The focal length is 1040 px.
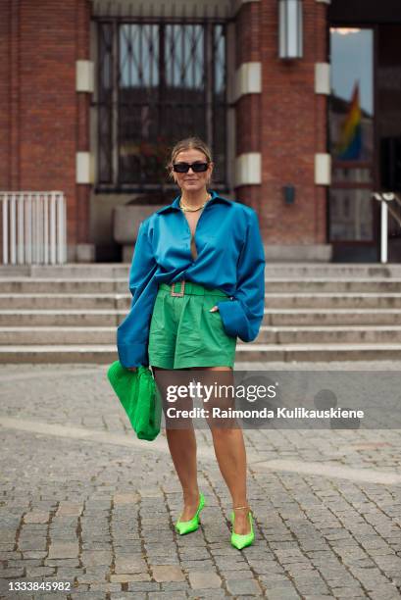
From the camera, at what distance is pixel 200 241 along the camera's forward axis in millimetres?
4750

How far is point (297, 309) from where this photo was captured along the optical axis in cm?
1339

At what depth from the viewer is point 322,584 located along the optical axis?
4.14 meters

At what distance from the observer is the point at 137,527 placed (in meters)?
5.00

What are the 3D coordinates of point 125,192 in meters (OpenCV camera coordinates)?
(-1.32, -1.88, 18.30)

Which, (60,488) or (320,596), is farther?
(60,488)

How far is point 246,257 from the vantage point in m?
4.80

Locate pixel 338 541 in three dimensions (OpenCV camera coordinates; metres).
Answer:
(0.63, 1.11, 4.77)

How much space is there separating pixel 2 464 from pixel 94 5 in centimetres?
1317

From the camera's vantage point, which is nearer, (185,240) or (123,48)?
(185,240)

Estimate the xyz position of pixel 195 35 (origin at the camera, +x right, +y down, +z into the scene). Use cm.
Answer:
(-9, -465, 1834)

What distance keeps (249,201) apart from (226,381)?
12.4 meters

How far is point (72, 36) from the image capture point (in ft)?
54.7

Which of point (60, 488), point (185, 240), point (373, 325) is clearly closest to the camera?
point (185, 240)

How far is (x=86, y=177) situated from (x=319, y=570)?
13059mm

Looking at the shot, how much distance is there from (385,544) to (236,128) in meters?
14.0

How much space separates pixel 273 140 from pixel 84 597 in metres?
13.5

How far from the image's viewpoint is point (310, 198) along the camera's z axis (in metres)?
17.0

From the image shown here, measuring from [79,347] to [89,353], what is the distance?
1.14 ft

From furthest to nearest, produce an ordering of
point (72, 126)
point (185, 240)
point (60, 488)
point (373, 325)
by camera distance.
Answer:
point (72, 126) → point (373, 325) → point (60, 488) → point (185, 240)

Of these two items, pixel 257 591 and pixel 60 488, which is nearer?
pixel 257 591

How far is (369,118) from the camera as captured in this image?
18.4 metres

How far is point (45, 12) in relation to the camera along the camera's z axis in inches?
655
